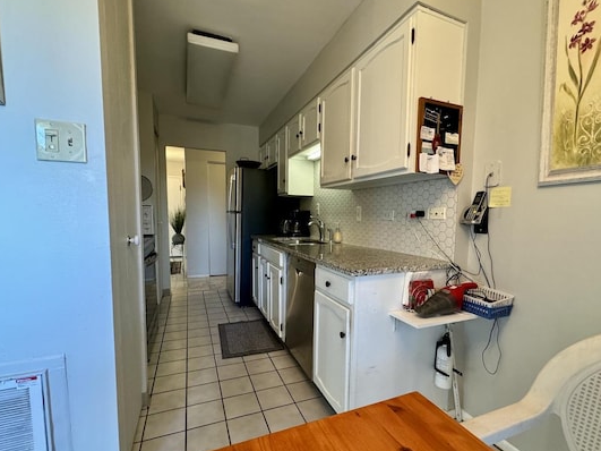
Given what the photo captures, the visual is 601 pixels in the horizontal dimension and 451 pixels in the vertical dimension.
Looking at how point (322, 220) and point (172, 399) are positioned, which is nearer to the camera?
point (172, 399)

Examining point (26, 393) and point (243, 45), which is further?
point (243, 45)

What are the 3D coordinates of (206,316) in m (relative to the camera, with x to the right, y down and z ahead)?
(-1.08, 1.07, 3.41)

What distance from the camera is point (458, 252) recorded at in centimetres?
162

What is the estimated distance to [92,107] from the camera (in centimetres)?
109

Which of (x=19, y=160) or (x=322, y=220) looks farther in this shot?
(x=322, y=220)

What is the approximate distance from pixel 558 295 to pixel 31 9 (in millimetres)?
2250

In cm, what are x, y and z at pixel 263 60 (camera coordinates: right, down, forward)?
(-34, -152, 286)

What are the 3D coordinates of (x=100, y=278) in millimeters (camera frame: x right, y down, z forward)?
(-721, 195, 1089)

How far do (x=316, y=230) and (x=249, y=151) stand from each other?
2.05 m

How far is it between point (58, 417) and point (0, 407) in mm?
165

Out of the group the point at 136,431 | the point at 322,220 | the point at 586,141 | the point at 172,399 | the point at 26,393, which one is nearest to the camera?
the point at 26,393

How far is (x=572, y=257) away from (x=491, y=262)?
35 cm

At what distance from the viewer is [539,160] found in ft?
4.31

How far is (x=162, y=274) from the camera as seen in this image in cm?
433

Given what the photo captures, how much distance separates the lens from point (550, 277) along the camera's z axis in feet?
4.16

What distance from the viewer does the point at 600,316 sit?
1.09m

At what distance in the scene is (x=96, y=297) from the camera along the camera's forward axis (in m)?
1.09

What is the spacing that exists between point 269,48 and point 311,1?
687 mm

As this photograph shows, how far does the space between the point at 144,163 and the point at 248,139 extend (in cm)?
166

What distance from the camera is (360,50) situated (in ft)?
6.58

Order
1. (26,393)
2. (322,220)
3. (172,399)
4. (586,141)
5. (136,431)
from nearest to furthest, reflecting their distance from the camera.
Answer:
(26,393) → (586,141) → (136,431) → (172,399) → (322,220)

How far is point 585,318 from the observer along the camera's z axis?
44.7 inches
